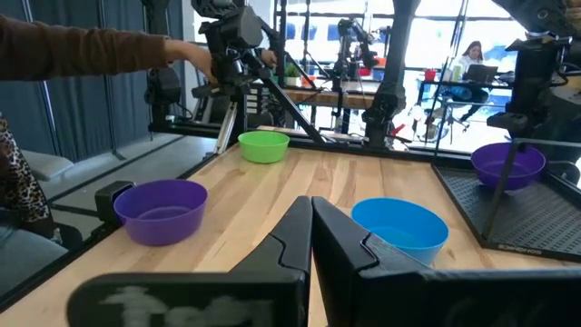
Q: Would tapping the purple bowl at (x=160, y=207) from the right move it closer to the middle of the image?
A: No
Q: Moving the purple bowl at (x=160, y=207) the least distance sideways to touch a side border, which border, left or right, would it touch?
A: Left
